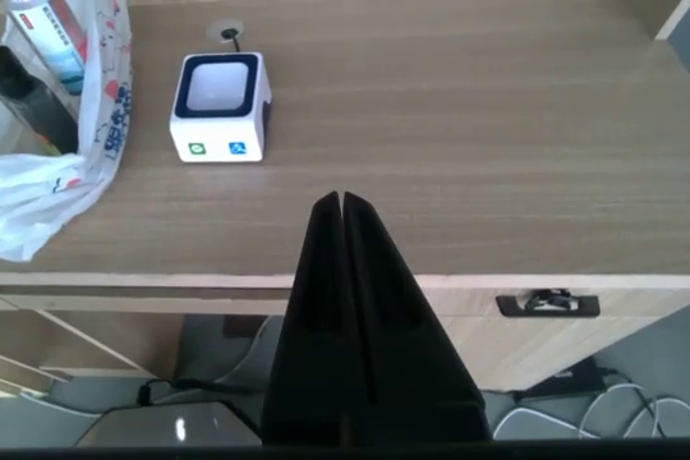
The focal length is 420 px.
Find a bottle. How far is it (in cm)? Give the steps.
Pixel: (18, 88)
Endpoints: (12, 111), (43, 83)
Size in pixels = sqrt((43 - 12)^2 + (111 - 83)^2) = 42 px
Real size ≈ 4.3 cm
Distance = focal length * real size / size in pixels = 420 * 4.3 / 42 = 43.0 cm
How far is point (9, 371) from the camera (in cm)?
96.7
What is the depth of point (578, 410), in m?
1.064
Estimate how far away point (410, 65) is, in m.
0.561
